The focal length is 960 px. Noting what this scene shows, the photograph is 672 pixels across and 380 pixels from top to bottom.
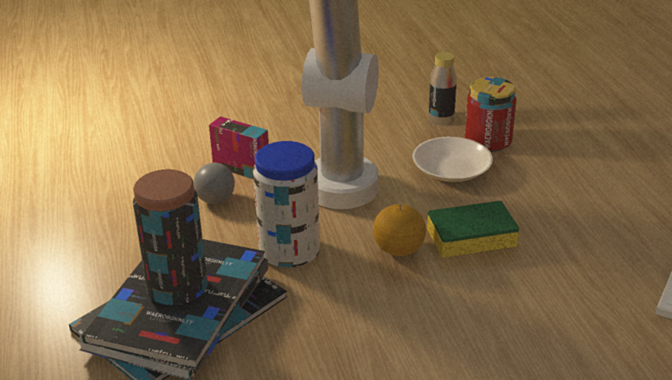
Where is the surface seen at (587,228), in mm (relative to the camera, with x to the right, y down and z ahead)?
(346, 53, 1316)

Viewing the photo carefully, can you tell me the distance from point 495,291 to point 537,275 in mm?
66

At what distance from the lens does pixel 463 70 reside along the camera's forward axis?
172.1cm

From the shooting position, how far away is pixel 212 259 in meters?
1.21

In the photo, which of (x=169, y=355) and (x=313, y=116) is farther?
(x=313, y=116)

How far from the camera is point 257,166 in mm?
1185

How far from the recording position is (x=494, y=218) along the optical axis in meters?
1.28

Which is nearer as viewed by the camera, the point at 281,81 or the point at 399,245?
the point at 399,245

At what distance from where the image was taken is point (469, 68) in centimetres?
172.6

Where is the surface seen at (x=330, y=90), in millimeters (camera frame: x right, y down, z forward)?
(-7, -132, 1269)

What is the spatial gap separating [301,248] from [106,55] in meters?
0.76

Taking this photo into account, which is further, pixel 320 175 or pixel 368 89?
pixel 320 175

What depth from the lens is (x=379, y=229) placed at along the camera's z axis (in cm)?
124.3

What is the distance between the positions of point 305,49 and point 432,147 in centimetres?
43.8

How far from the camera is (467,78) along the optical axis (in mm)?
1693

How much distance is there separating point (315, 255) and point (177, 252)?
23.0cm

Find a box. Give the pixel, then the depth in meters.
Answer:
(236,145), 1.413 meters

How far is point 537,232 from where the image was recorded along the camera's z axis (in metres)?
1.31
